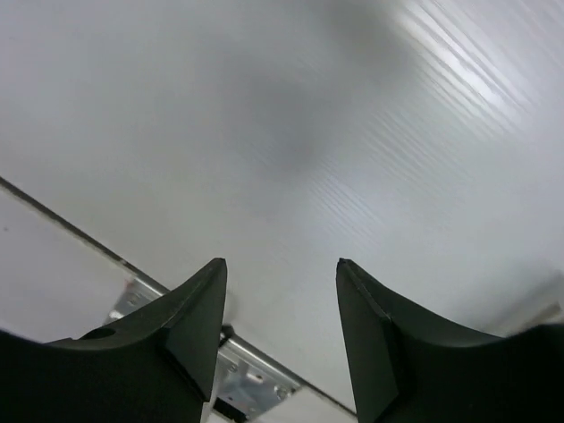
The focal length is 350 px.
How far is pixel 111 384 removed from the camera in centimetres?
5.2

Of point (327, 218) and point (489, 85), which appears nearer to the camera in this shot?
point (489, 85)

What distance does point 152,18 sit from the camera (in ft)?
0.720

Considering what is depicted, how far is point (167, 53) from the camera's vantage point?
0.228 m

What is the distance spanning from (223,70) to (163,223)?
0.140m

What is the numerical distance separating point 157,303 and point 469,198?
21.4 centimetres

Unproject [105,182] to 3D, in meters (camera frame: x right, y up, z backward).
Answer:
(-0.145, 0.024, -0.290)

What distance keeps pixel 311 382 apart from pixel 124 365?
0.351 meters

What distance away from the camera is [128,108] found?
253 millimetres

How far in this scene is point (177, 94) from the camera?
240mm

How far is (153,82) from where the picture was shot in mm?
240

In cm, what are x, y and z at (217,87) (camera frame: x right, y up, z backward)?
(-4.2, 8.2, -23.3)

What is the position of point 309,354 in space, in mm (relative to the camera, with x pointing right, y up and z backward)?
(27, -141, -344)

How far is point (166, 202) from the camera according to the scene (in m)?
0.288

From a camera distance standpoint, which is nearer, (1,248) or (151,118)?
(151,118)

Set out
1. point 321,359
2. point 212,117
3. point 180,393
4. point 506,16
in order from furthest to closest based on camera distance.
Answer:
point 321,359 > point 212,117 > point 506,16 > point 180,393

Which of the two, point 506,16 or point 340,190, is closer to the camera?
point 506,16

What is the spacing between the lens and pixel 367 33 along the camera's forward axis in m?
0.199

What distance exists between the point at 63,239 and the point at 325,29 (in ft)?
0.955

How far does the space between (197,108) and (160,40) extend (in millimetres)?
47

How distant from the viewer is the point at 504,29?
18.5 cm

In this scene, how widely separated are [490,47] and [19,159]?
356 millimetres

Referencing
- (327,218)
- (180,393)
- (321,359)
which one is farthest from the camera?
(321,359)
